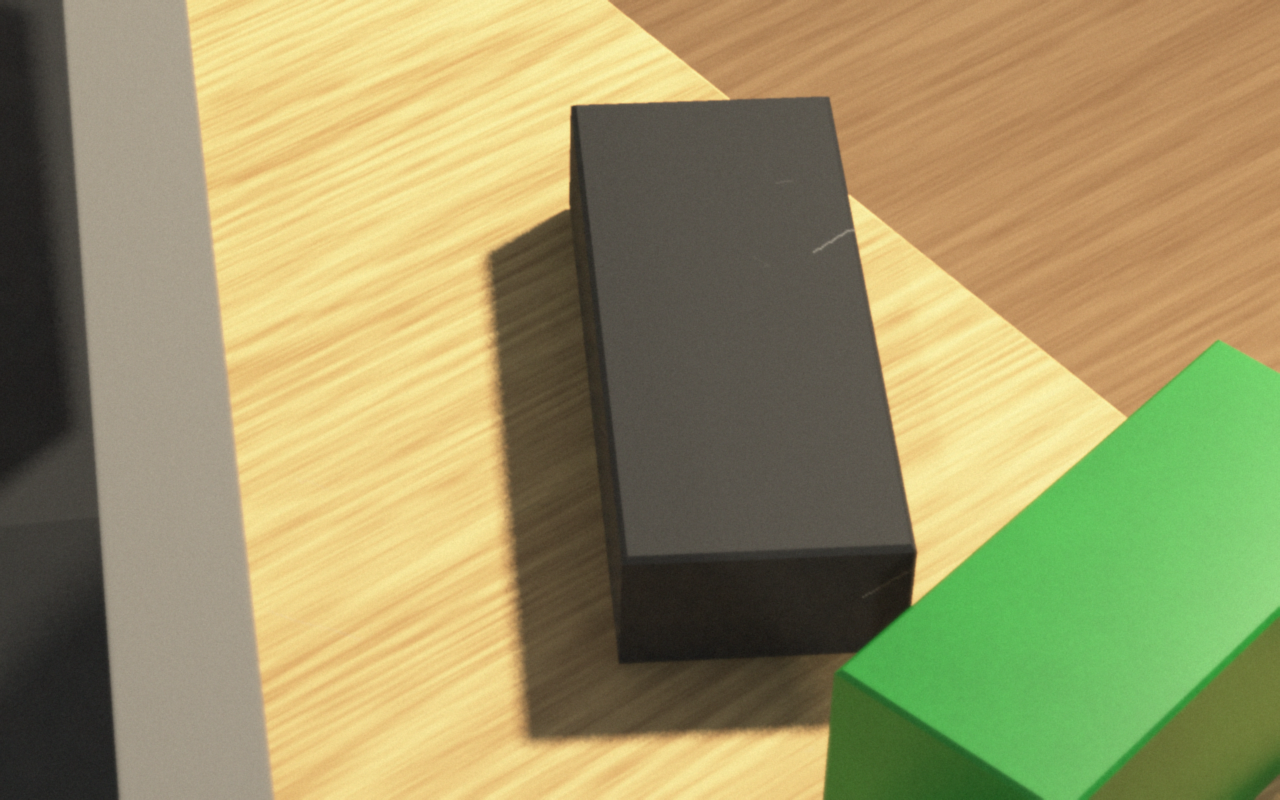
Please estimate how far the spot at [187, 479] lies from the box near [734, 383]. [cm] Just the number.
16.6
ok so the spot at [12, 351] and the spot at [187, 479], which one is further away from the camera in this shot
spot at [12, 351]
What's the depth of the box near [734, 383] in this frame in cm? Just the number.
49.6
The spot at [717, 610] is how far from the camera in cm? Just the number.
47.9
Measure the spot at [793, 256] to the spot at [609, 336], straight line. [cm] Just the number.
3.1
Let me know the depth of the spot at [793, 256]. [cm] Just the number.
51.5
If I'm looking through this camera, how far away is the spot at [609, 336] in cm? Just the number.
50.2
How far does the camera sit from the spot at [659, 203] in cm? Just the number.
52.3
